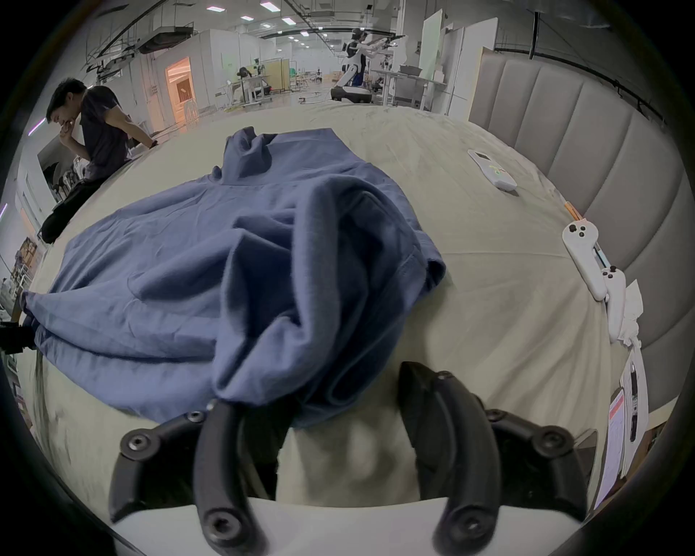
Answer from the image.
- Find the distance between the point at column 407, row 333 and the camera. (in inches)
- Roughly 4.7in from the viewpoint.
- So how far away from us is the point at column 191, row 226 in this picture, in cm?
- The point at column 191, row 226 sits about 16.4cm away.
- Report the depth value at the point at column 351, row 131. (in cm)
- 33.3cm from the camera.
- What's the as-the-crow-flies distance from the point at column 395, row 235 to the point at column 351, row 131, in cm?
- It's about 34.3cm.
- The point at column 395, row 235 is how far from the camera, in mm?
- 111mm from the camera.
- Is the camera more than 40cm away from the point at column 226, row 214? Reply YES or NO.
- NO
